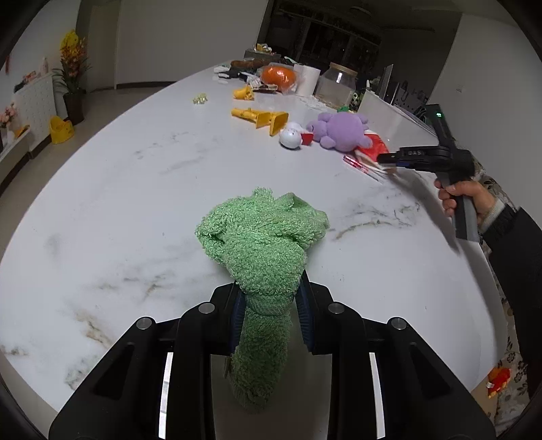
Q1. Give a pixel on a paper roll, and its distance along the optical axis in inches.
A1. (308, 81), 21 inches

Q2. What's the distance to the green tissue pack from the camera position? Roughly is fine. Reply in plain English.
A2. I don't see the green tissue pack anywhere in the frame.

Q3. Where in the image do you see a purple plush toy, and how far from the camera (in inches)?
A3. (342, 131), 12 inches

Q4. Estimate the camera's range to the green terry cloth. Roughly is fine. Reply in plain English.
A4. Roughly 4 inches.

